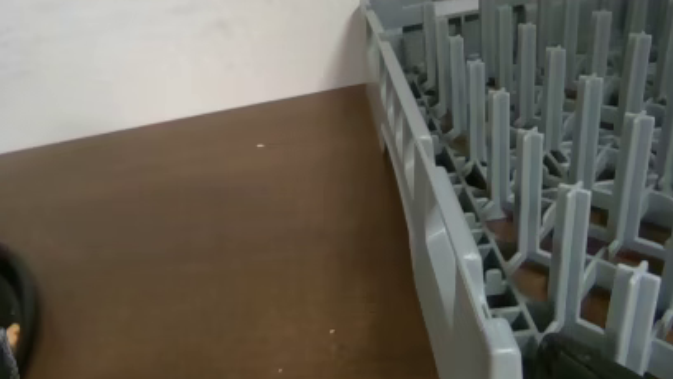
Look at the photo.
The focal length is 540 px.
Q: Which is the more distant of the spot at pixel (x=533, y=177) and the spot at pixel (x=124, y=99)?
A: The spot at pixel (x=124, y=99) sits farther back.
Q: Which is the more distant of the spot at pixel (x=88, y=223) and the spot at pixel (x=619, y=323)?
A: The spot at pixel (x=88, y=223) sits farther back.
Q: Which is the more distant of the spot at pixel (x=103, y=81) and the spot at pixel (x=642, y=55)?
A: The spot at pixel (x=103, y=81) sits farther back.
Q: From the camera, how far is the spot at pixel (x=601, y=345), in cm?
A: I'd say 28.6 cm.
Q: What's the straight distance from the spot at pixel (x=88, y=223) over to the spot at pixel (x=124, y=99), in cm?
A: Roughly 19.6 cm in a straight line.
